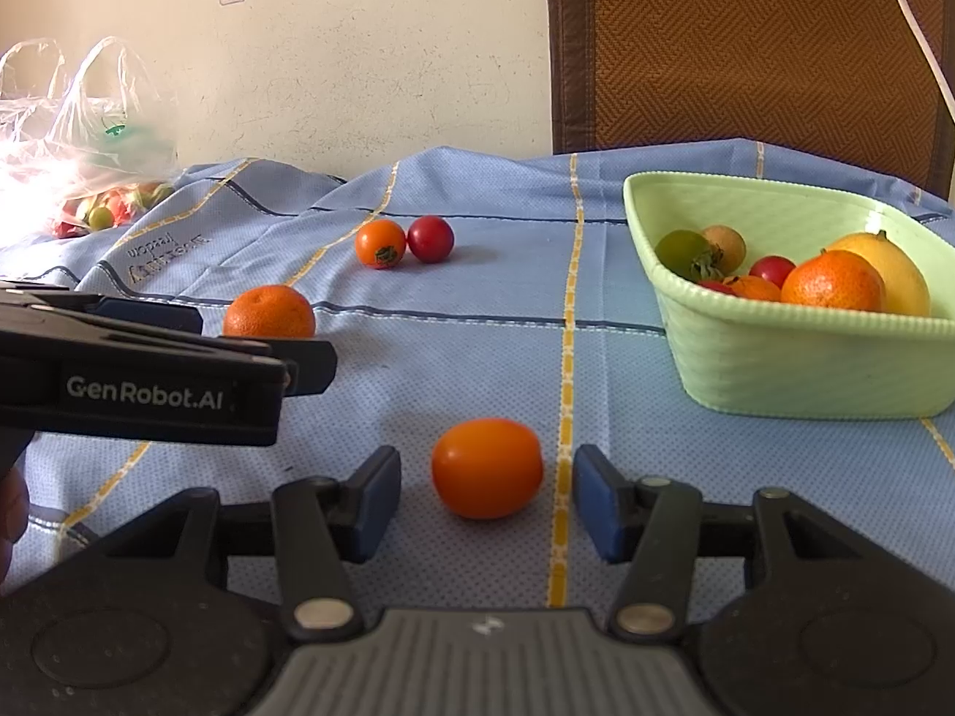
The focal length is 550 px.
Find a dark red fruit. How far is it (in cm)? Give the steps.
Location: (429, 237)
Endpoints: (406, 239), (453, 239)
Size in the image = 453 - 406 = 47 px
Physical size ~ 2.7 cm
Distance = focal length * physical size / size in the image = 550 * 2.7 / 47 = 31.6 cm
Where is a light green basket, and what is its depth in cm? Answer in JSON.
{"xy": [771, 359], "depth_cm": 15.8}
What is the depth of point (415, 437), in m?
0.182
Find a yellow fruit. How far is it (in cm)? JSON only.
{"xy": [908, 297], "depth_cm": 16.1}
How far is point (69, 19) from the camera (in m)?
0.454
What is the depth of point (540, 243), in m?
0.335
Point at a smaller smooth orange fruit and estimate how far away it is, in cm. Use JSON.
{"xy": [270, 310], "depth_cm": 20.5}
